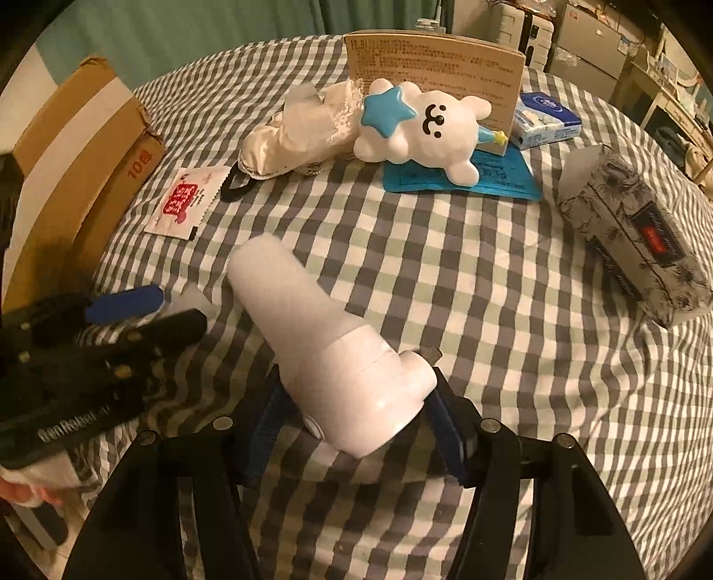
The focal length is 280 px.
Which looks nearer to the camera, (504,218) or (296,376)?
(296,376)

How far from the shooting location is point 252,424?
2.81 inches

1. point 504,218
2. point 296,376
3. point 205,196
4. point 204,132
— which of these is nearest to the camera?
point 296,376

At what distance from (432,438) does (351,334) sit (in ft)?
0.200

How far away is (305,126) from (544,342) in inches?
6.77

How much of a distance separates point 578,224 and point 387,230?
0.397 ft

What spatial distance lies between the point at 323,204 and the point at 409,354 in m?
0.096

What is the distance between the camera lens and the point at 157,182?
0.602 feet

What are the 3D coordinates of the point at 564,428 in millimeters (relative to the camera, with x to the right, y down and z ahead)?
(99, 61, 92)

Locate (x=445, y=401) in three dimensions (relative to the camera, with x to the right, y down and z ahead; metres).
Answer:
(0.030, 0.035, 0.086)

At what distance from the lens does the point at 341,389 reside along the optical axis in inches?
3.17

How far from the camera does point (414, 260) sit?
5.07 inches

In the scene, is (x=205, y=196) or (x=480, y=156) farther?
(x=205, y=196)

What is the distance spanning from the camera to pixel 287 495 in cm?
10.0

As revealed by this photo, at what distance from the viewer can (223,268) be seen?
0.143m

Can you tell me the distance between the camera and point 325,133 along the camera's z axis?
4.97 inches

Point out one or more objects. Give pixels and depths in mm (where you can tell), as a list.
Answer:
- grey patterned tissue box (637, 237)
- brown carton (437, 63)
- white bear toy (424, 130): 108 mm
- blue pouch (499, 179): 133 mm
- blue tissue pack (544, 118): 129 mm
- white bottle (321, 344): 84 mm

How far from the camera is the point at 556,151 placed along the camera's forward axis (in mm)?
142
